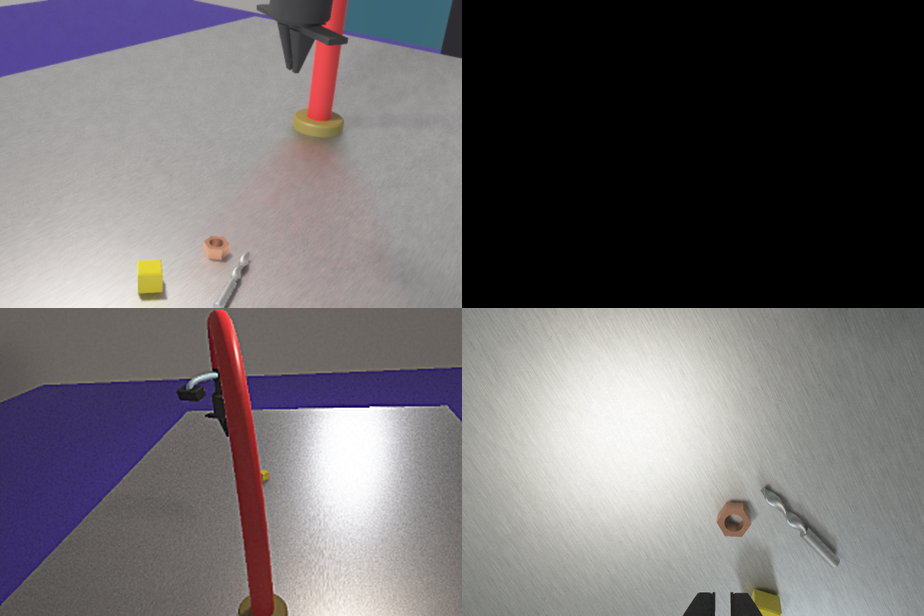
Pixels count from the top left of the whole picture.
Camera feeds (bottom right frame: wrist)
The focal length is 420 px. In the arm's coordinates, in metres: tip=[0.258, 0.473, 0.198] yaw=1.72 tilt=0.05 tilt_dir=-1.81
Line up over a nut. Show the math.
Nut: at (731, 527)
Spot straight below the gripper: (733, 432)
Error right in the image ≈ -0.003 m
Error up in the image ≈ -0.085 m
Image right, in the arm's axes = (cos(yaw), sin(yaw)) = (cos(1.72), sin(1.72)) = (-0.149, 0.989)
Image up, in the arm's axes = (-sin(yaw), cos(yaw)) = (-0.989, -0.149)
Move = error right × image right + error up × image up = -0.003 × (-0.149, 0.989) + (-0.085) × (-0.989, -0.149) = (0.085, 0.010) m
Target = tip + move = (0.258, 0.473) + (0.085, 0.010) = (0.343, 0.483) m
Distance to move = √(0.085² + 0.010²) = 0.086 m
Already lined up (within 0.02 m)? 0.086 ≥ 0.02, so no
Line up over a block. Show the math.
Block: at (767, 602)
Spot straight below the gripper: (733, 432)
Error right in the image ≈ 0.029 m
Error up in the image ≈ -0.154 m
Image right, in the arm's axes = (cos(yaw), sin(yaw)) = (cos(1.72), sin(1.72)) = (-0.149, 0.989)
Image up, in the arm's axes = (-sin(yaw), cos(yaw)) = (-0.989, -0.149)
Move = error right × image right + error up × image up = 0.029 × (-0.149, 0.989) + (-0.154) × (-0.989, -0.149) = (0.148, 0.052) m
Target = tip + move = (0.258, 0.473) + (0.148, 0.052) = (0.406, 0.525) m
Distance to move = √(0.148² + 0.052²) = 0.157 m
Already lined up (within 0.02 m)? 0.157 ≥ 0.02, so no
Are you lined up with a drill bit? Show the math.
Drill bit: at (804, 530)
Spot straight below the gripper: (733, 432)
Error right in the image ≈ 0.059 m
Error up in the image ≈ -0.085 m
Image right, in the arm's axes = (cos(yaw), sin(yaw)) = (cos(1.72), sin(1.72)) = (-0.149, 0.989)
Image up, in the arm's axes = (-sin(yaw), cos(yaw)) = (-0.989, -0.149)
Move = error right × image right + error up × image up = 0.059 × (-0.149, 0.989) + (-0.085) × (-0.989, -0.149) = (0.075, 0.071) m
Target = tip + move = (0.258, 0.473) + (0.075, 0.071) = (0.333, 0.544) m
Distance to move = √(0.075² + 0.071²) = 0.103 m
Lined up (within 0.02 m)? 0.103 ≥ 0.02, so no
